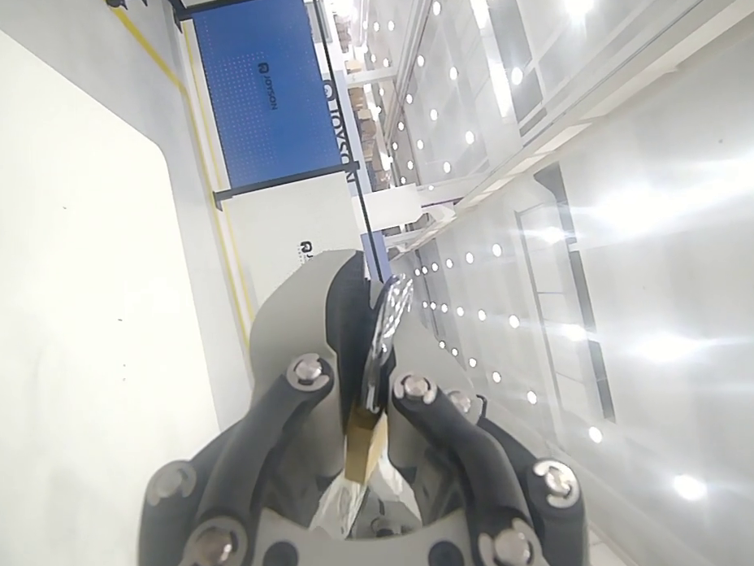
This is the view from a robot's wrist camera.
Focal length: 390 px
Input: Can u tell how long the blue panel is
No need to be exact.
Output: Roughly 1.5 m.
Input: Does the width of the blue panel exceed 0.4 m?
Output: Yep.
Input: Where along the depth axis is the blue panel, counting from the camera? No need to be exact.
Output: Roughly 3.2 m.
